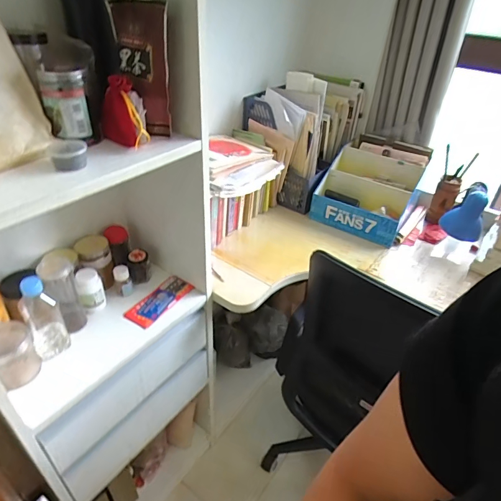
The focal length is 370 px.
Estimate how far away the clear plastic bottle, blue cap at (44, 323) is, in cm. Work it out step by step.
Opposite edges: (27, 276), (57, 355)
Real size ≈ 15.8 cm
Size in pixels = √((57 − 27)² + (355 − 276)²) = 85 px
Distance = focal length × real size / size in pixels = 370 × 15.8 / 85 = 68.8 cm
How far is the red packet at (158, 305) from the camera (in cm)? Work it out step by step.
Opposite edges: (133, 322), (185, 281)
Real size ≈ 15.5 cm
Size in pixels = √((185 − 133)² + (322 − 281)²) = 66 px
Distance = focal length × real size / size in pixels = 370 × 15.5 / 66 = 86.9 cm
